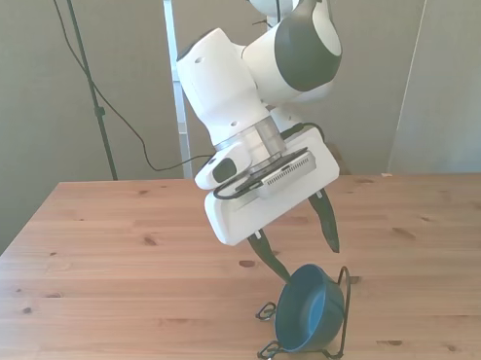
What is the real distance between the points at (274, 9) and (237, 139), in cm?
30.9
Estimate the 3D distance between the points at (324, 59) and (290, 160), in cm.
13.2
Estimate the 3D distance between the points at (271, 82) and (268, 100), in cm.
3.3
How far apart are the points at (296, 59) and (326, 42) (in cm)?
4.2
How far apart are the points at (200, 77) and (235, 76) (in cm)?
4.3
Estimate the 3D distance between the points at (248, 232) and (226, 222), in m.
0.04
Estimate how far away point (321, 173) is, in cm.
53.5
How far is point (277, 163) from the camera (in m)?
0.50
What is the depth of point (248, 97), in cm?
47.8
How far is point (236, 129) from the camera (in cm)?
47.5
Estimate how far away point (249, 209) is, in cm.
50.6
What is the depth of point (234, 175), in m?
0.48
